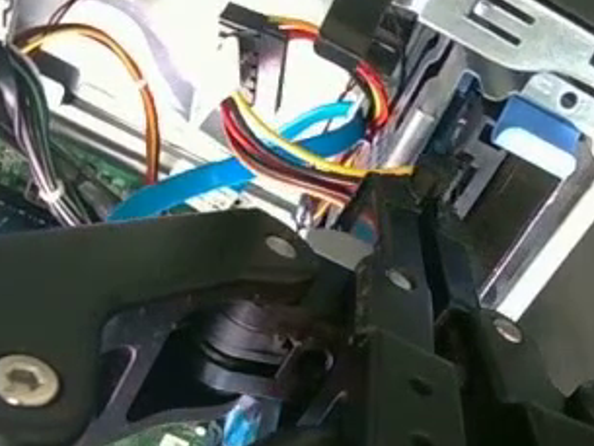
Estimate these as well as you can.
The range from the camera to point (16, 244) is 8.7 cm.
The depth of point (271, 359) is 11.4 cm.
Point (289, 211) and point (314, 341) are 22.4 cm apart.
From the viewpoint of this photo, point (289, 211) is 33.5 cm away.
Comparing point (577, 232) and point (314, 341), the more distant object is point (577, 232).
